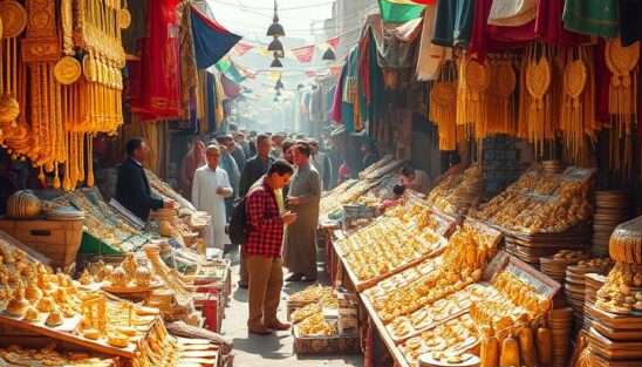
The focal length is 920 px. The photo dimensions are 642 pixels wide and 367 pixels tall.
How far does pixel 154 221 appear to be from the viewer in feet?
29.2

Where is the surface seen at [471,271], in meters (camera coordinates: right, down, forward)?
(1.00, 0.58, 6.21)

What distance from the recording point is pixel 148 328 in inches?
184

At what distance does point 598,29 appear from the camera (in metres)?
4.22

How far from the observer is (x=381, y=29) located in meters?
10.8

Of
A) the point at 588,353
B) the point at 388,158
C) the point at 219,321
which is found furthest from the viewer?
the point at 388,158

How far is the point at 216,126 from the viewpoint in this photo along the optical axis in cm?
1654

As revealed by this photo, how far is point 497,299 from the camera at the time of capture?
5509mm

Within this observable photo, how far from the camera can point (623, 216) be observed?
5.45m

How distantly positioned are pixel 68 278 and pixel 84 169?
58cm

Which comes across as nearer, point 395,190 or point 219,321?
point 219,321

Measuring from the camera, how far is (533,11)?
16.4 ft

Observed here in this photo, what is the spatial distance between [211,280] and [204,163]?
589 centimetres

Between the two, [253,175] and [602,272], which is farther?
[253,175]

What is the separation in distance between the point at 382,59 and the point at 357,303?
359cm

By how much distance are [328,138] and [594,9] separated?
1242 inches

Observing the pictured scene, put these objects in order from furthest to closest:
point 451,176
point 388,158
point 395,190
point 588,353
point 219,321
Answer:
point 388,158, point 395,190, point 451,176, point 219,321, point 588,353

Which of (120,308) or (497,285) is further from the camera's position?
(497,285)

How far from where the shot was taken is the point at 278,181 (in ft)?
26.8

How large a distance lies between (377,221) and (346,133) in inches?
518

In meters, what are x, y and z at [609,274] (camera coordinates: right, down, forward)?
(1.41, 0.44, 4.57)

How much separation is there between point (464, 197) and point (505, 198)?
0.97m

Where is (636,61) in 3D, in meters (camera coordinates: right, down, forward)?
(1.48, -0.57, 4.34)
